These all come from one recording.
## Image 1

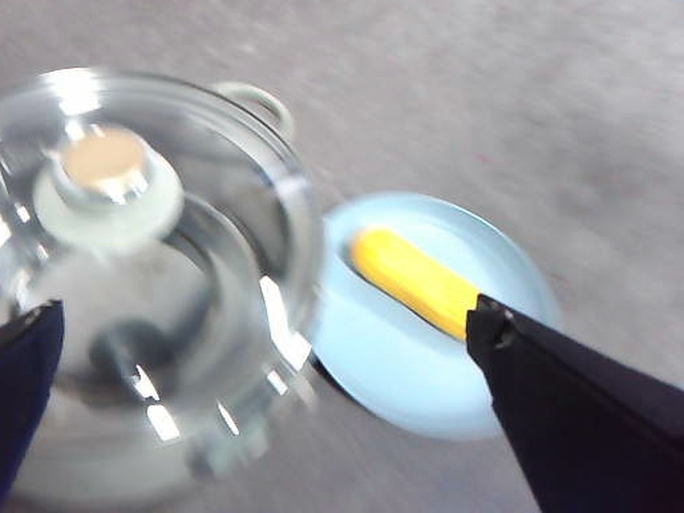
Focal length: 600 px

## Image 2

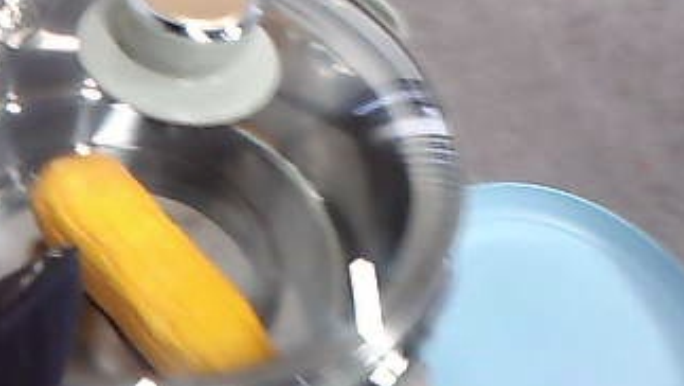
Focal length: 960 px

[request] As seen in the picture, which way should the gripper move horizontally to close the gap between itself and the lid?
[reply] left
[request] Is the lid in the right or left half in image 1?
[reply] left
